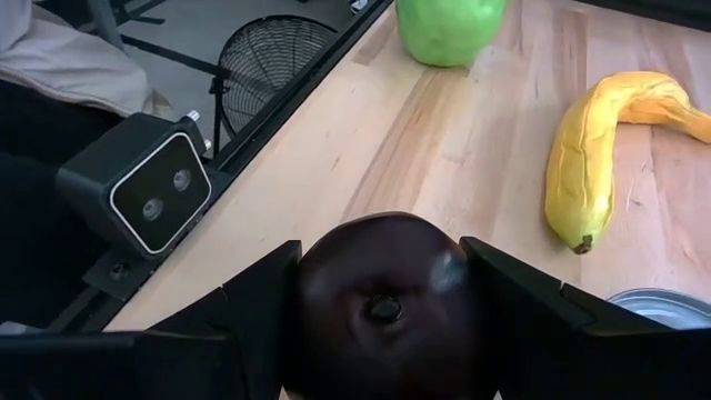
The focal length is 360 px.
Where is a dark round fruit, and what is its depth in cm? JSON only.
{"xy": [391, 345], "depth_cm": 7.3}
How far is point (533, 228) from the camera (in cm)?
19.5
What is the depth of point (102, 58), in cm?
44.1
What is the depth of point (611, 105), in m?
0.214
